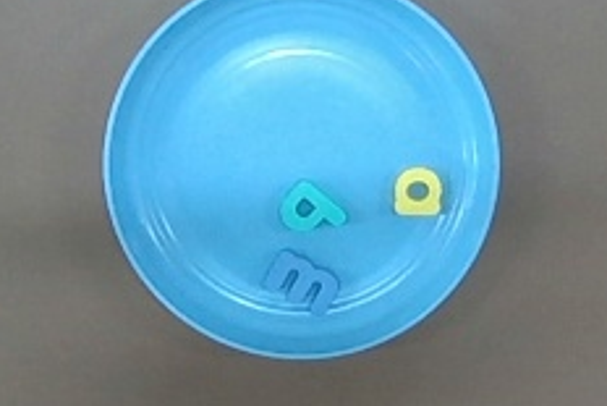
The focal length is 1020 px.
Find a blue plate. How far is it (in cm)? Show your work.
Position in the image: (302, 127)
Opposite edges: (105, 163), (498, 163)
Apparent size = 498 - 105 = 393 px
True size ≈ 19.8 cm
Distance from the camera = focal length * true size / apparent size = 1020 * 19.8 / 393 = 51.4 cm
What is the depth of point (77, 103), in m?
0.523
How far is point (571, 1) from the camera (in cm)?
52.0
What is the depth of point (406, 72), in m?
0.520
